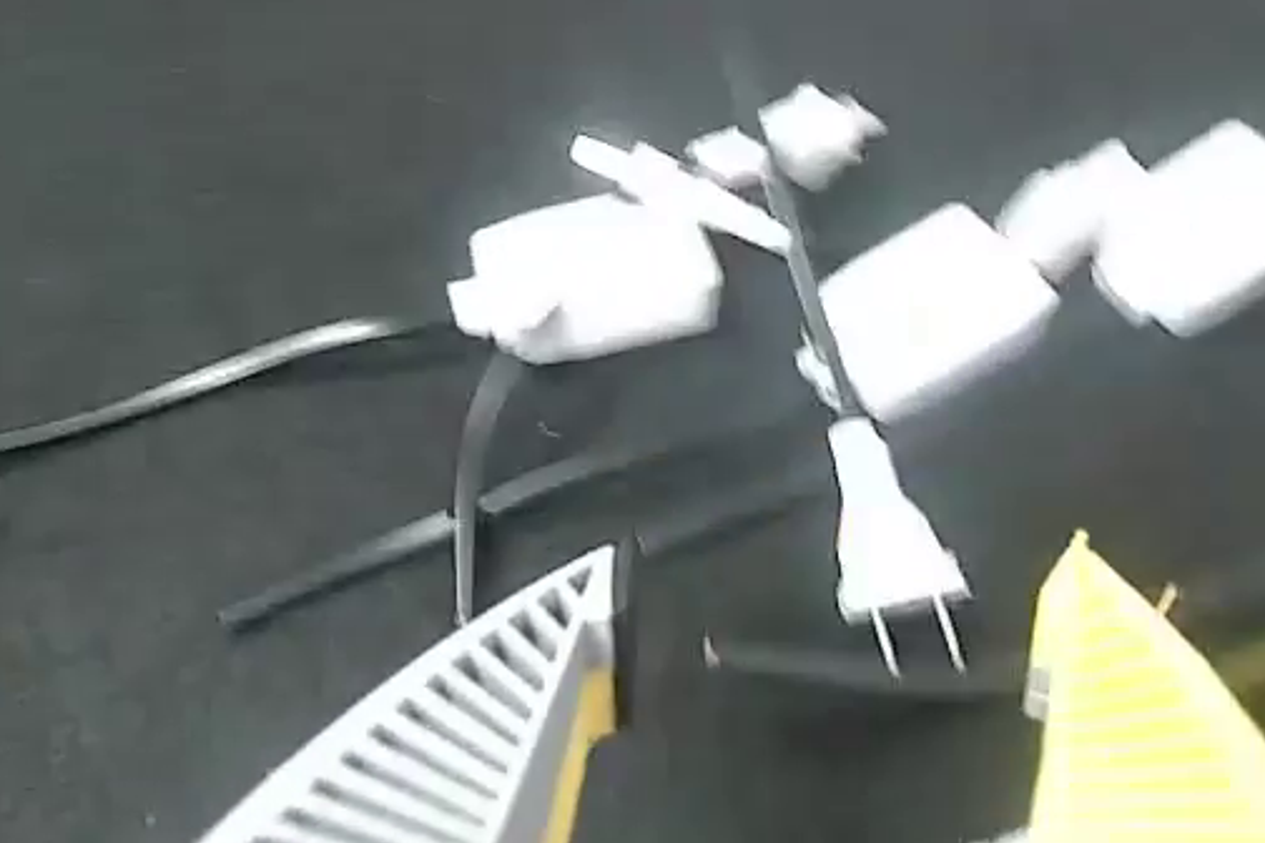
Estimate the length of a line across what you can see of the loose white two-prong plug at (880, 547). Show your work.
Real size ≈ 2.2 cm
Endpoints: (836, 550), (938, 544)
Size in pixels = √((938 - 836)² + (550 - 544)²) = 102 px
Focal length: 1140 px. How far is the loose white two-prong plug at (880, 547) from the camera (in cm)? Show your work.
Distance from the camera = focal length · real size / size in pixels = 1140 · 2.2 / 102 = 24.6 cm
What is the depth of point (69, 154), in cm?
30.0
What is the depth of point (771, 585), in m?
0.24
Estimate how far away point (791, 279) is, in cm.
28.2
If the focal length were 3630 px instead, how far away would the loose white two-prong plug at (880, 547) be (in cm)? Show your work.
Distance from the camera = focal length · real size / size in pixels = 3630 · 2.2 / 102 = 78.3 cm
